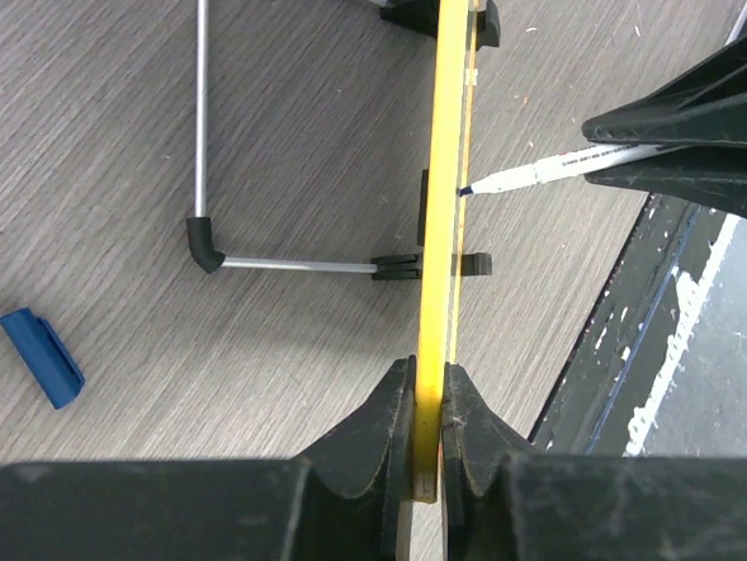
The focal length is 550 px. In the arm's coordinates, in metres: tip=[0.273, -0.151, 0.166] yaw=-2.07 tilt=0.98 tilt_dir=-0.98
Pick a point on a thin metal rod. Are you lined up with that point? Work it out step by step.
Thin metal rod: at (237, 263)
Spot straight below the gripper: (253, 333)
Offset right in the image ≈ -0.008 m
Offset up in the image ≈ 0.034 m
Image right, in the arm's axes = (cos(yaw), sin(yaw)) = (cos(-2.07), sin(-2.07)) = (-0.479, -0.878)
Image up, in the arm's axes = (-sin(yaw), cos(yaw)) = (0.878, -0.479)
Move = offset right × image right + offset up × image up = -0.008 × (-0.479, -0.878) + 0.034 × (0.878, -0.479) = (0.034, -0.009) m
Goal = tip + move = (0.273, -0.151) + (0.034, -0.009) = (0.307, -0.160) m
Length of the move = √(0.034² + (-0.009)²) = 0.035 m
Lined up (within 0.02 m)? 0.035 ≥ 0.02, so no
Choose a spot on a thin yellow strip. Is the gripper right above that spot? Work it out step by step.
Thin yellow strip: at (435, 317)
Spot straight below the gripper: (253, 333)
Offset right in the image ≈ -0.015 m (measured in the arm's xy plane; from this camera angle, the point appears right of the landing spot)
Offset up in the image ≈ 0.017 m
Image right, in the arm's axes = (cos(yaw), sin(yaw)) = (cos(-2.07), sin(-2.07)) = (-0.479, -0.878)
Image up, in the arm's axes = (-sin(yaw), cos(yaw)) = (0.878, -0.479)
Move = offset right × image right + offset up × image up = -0.015 × (-0.479, -0.878) + 0.017 × (0.878, -0.479) = (0.022, 0.005) m
Goal = tip + move = (0.273, -0.151) + (0.022, 0.005) = (0.295, -0.146) m
Length of the move = √(0.022² + 0.005²) = 0.023 m
Lined up (within 0.02 m)? 0.023 ≥ 0.02, so no
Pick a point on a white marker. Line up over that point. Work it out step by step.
White marker: at (600, 158)
Spot straight below the gripper: (253, 333)
Offset right in the image ≈ 0.098 m
Offset up in the image ≈ 0.075 m
Image right, in the arm's axes = (cos(yaw), sin(yaw)) = (cos(-2.07), sin(-2.07)) = (-0.479, -0.878)
Image up, in the arm's axes = (-sin(yaw), cos(yaw)) = (0.878, -0.479)
Move = offset right × image right + offset up × image up = 0.098 × (-0.479, -0.878) + 0.075 × (0.878, -0.479) = (0.019, -0.122) m
Goal = tip + move = (0.273, -0.151) + (0.019, -0.122) = (0.292, -0.273) m
Length of the move = √(0.019² + (-0.122)²) = 0.123 m
Lined up before moving (within 0.02 m)? 0.123 ≥ 0.02, so no
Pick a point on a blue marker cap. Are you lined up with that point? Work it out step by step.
Blue marker cap: at (32, 335)
Spot straight below the gripper: (253, 333)
Offset right in the image ≈ -0.091 m
Offset up in the image ≈ 0.004 m
Image right, in the arm's axes = (cos(yaw), sin(yaw)) = (cos(-2.07), sin(-2.07)) = (-0.479, -0.878)
Image up, in the arm's axes = (-sin(yaw), cos(yaw)) = (0.878, -0.479)
Move = offset right × image right + offset up × image up = -0.091 × (-0.479, -0.878) + 0.004 × (0.878, -0.479) = (0.047, 0.078) m
Goal = tip + move = (0.273, -0.151) + (0.047, 0.078) = (0.320, -0.073) m
Length of the move = √(0.047² + 0.078²) = 0.091 m
Lined up (within 0.02 m)? 0.091 ≥ 0.02, so no
